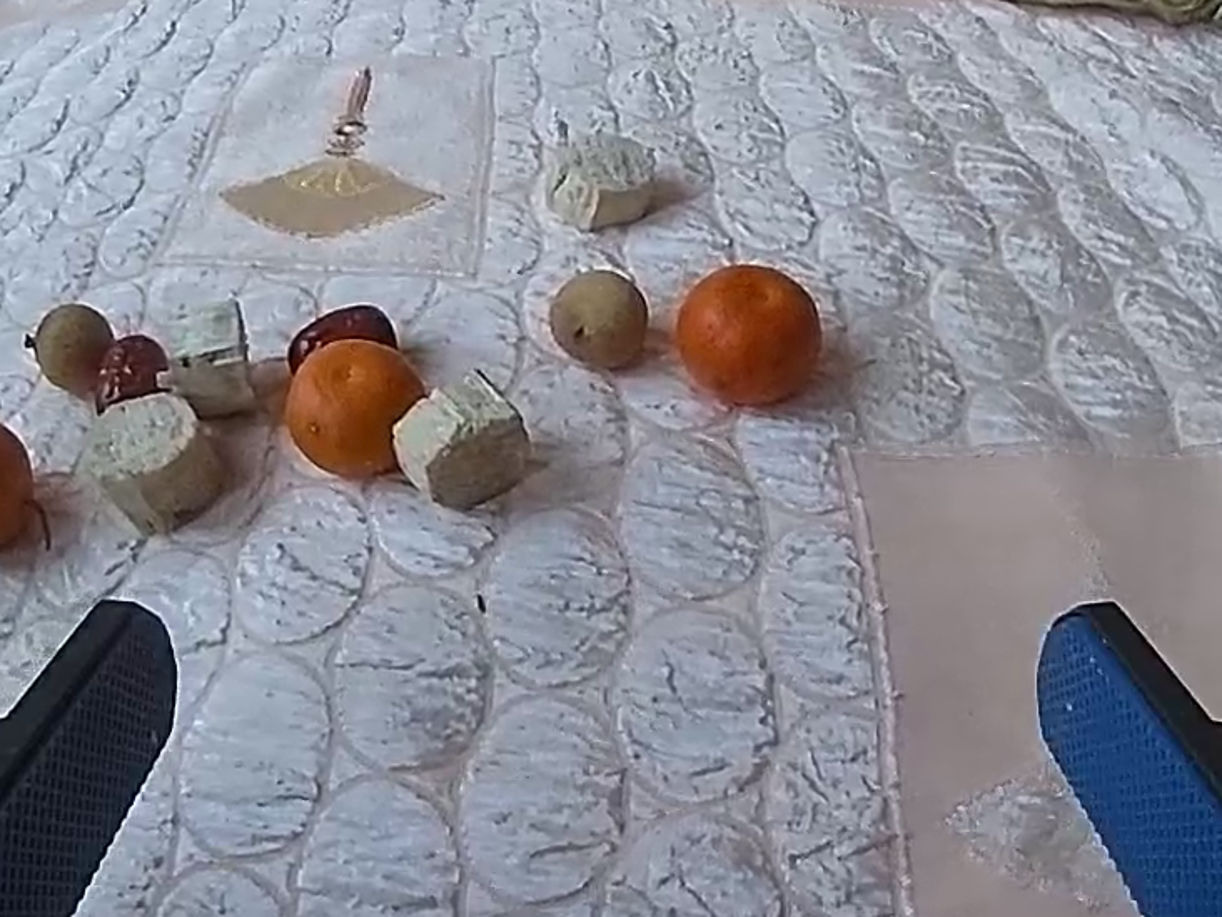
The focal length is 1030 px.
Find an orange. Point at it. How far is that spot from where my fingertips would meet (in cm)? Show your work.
Where the fingertips would meet: at (596, 604), depth ≈ 12.9 cm
Orange: at (745, 329), depth ≈ 23.6 cm
Forward = object depth − fingertip depth = 23.6 − 12.9 = 10.7 cm
Right of the fingertips ≈ 3.5 cm
Down from the fingertips ≈ -3.4 cm
Distance = √(forward² + right² + down²) = √(10.7² + 3.5² + (-3.4)²) = 11.8 cm
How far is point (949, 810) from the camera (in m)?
0.168
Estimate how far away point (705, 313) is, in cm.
24.2
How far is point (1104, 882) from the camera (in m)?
0.151
